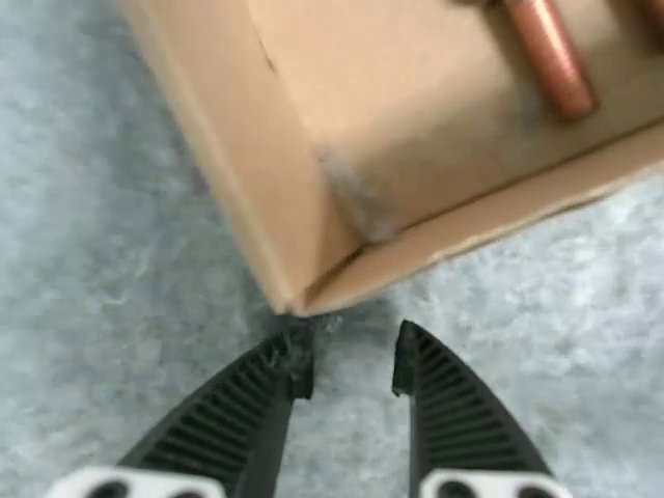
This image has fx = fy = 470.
> Which is closer: the spot at pixel <470, 395>, the spot at pixel <151, 217>?
the spot at pixel <470, 395>
> Any idea how far the cardboard box at pixel <224, 176> is from the spot at pixel <151, 217>?
about 7.3 cm
> Where along the depth axis is the cardboard box at pixel <224, 176>, counting from the camera?
about 8.0 cm
> depth from camera for the spot at pixel <357, 62>
about 11.7 cm
> How far back from the lens is the spot at pixel <26, 444>?
about 17.3 cm
> Guess how far the spot at pixel <600, 332> is from the lens.
about 11.4 cm
